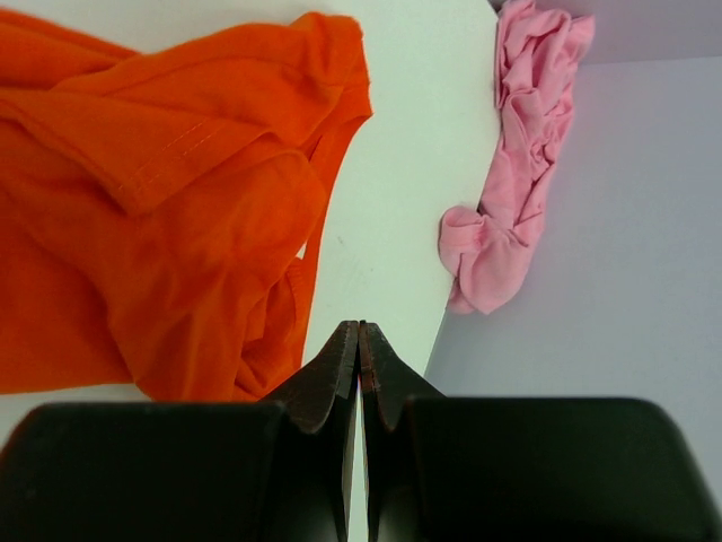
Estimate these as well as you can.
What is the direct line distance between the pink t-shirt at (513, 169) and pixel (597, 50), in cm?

14.9 centimetres

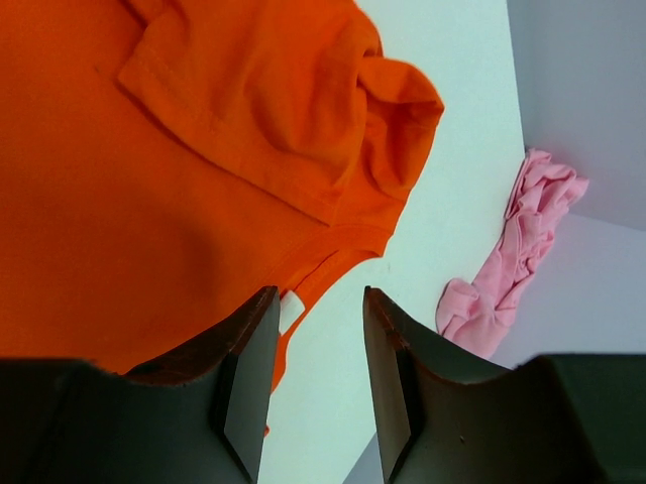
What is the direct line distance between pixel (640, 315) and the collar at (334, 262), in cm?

41.4 centimetres

